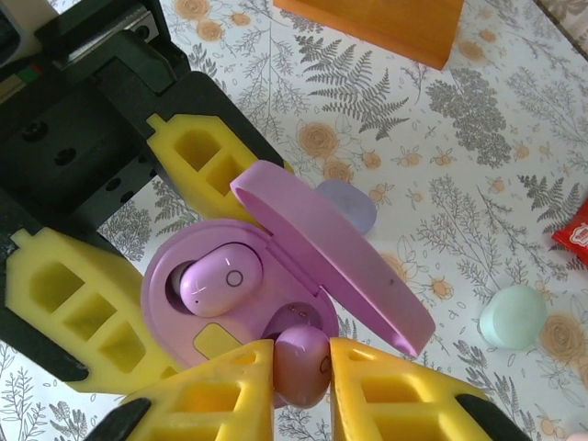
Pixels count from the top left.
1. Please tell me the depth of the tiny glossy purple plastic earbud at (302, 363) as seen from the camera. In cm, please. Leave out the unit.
8.5
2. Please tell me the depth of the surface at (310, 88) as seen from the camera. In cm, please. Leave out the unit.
38.3
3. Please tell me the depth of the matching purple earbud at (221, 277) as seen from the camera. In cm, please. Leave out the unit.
8.7
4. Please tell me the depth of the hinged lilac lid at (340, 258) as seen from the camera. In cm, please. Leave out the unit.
6.8
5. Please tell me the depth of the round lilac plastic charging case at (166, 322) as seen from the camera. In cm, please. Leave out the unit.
9.0
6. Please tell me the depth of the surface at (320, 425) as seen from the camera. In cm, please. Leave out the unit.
27.4
